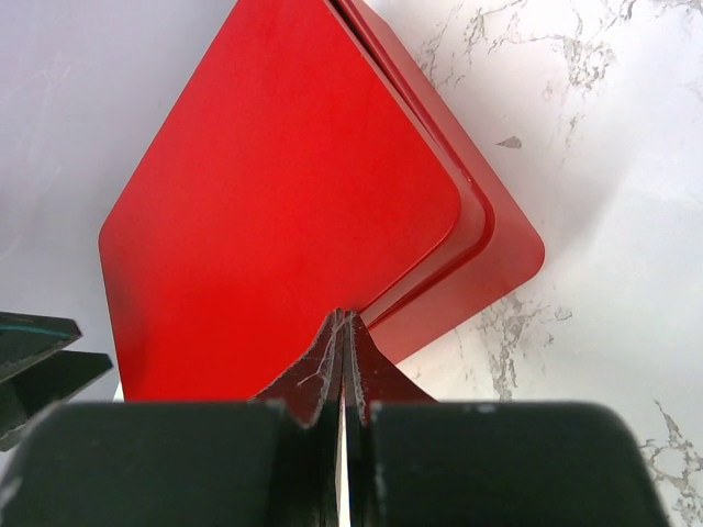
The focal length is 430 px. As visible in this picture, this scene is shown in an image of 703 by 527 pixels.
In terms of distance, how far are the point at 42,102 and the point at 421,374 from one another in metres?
0.388

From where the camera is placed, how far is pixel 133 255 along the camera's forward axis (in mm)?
281

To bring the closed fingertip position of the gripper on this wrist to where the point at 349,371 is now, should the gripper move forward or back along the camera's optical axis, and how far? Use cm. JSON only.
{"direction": "back", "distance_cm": 5.5}

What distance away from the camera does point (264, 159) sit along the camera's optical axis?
0.642 feet

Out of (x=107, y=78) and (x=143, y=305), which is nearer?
(x=143, y=305)

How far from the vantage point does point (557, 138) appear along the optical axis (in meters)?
0.187

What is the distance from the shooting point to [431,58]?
241 millimetres

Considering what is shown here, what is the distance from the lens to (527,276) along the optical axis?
18.1cm

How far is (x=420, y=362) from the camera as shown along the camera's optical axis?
0.213m

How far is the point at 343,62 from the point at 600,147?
0.111 metres

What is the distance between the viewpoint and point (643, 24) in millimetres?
172

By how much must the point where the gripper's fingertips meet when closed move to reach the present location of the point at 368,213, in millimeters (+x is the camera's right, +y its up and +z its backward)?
(8, 38, 0)

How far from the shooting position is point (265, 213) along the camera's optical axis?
0.190 m

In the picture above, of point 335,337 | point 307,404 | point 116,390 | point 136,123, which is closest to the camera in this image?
point 307,404

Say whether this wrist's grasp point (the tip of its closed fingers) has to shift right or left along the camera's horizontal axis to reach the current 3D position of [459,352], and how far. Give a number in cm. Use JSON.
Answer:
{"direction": "right", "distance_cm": 5.3}

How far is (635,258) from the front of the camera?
16.0cm

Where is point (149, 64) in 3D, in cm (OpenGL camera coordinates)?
(-19.0, 19.0, -40.4)

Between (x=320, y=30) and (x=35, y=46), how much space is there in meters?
0.306

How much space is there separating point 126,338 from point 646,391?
279 millimetres

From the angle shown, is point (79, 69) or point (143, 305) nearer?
point (143, 305)

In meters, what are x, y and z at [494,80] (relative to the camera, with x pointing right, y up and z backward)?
(0.072, 0.092, -0.212)

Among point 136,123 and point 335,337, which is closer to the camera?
point 335,337

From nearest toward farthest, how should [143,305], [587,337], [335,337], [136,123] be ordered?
[335,337] → [587,337] → [143,305] → [136,123]

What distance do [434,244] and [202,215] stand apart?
0.143 m

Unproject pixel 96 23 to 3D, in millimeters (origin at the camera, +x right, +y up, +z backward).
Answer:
(-219, 208, -366)

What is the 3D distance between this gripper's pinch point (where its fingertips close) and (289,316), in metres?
0.031

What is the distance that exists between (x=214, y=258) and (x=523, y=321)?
147 mm
